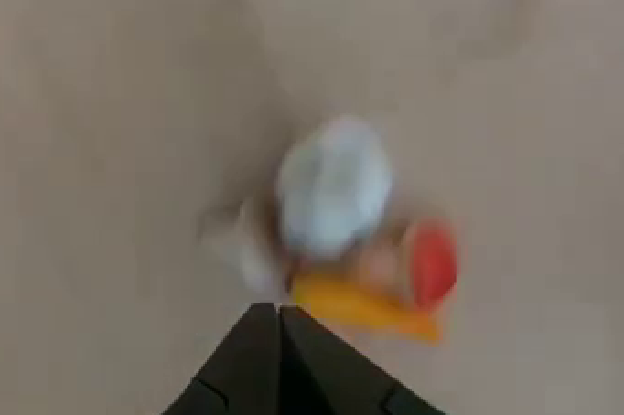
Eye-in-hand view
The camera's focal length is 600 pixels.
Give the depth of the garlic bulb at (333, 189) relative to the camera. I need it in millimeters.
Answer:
164
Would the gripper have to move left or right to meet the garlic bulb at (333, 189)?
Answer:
right
